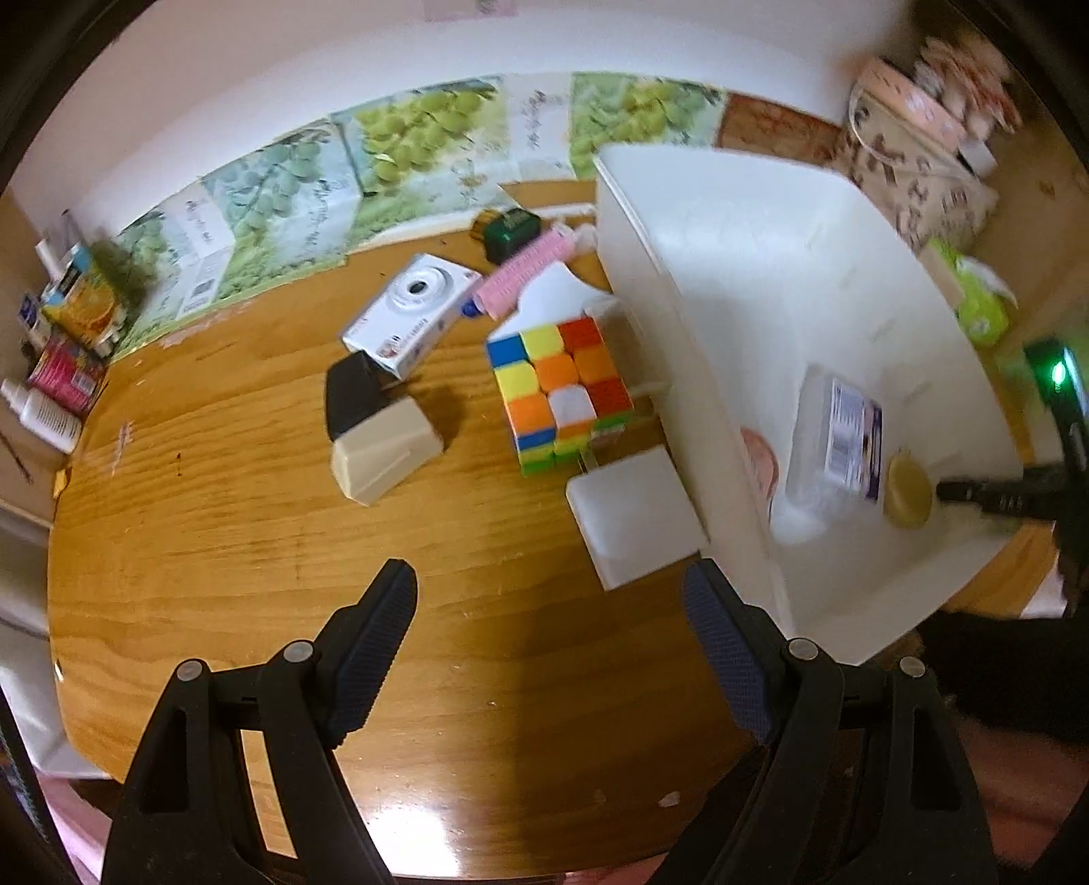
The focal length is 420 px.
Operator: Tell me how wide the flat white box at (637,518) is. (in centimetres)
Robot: 5.5 cm
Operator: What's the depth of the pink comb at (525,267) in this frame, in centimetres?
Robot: 25.7 cm
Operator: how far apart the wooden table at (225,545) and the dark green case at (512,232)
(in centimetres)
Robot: 28.3 cm
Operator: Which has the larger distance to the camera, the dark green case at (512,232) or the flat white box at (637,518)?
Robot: the dark green case
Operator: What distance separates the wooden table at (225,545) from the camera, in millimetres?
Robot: 211 mm
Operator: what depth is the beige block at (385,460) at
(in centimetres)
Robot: 19.9 cm
